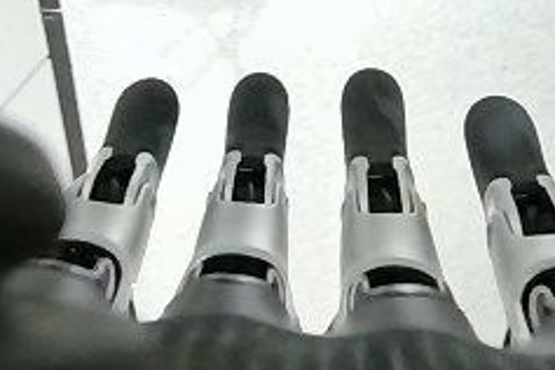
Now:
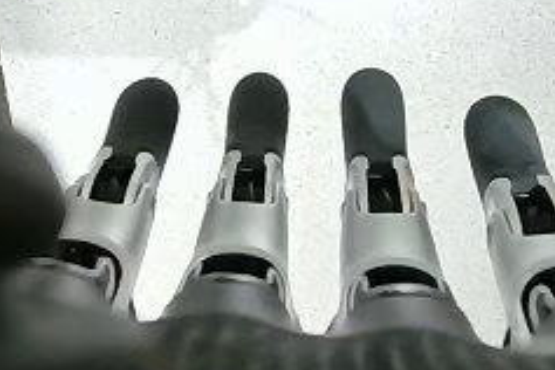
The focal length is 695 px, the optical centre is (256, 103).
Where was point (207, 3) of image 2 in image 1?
out of view
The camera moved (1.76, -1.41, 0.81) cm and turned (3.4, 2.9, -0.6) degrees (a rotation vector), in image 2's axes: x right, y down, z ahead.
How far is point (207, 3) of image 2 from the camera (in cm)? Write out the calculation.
Same point in image 1: out of view, so can't triangulate
Depth by eye ≈ 57.6 cm
